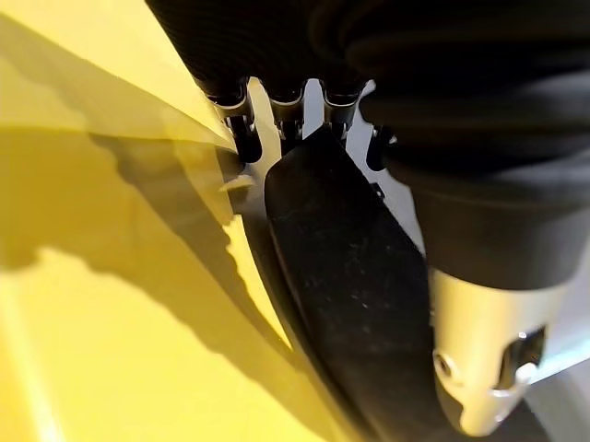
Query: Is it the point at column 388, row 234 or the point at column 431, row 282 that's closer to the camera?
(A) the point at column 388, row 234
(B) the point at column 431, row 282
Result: B
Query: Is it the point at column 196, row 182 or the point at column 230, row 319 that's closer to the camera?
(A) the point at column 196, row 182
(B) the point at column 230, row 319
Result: B
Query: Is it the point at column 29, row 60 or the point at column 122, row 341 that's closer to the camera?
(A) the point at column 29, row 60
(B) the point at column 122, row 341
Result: B
